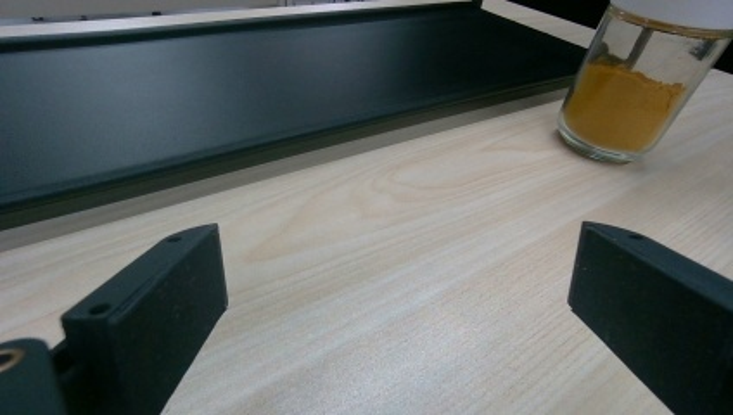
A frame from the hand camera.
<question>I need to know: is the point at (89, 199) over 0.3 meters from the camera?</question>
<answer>No.</answer>
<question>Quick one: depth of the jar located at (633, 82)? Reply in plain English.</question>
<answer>In camera coordinates, the jar located at (633, 82) has a depth of 0.181 meters.</answer>
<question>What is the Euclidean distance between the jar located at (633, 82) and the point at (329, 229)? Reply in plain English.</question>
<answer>The point at (329, 229) lies at a distance from the jar located at (633, 82) of about 0.164 meters.</answer>
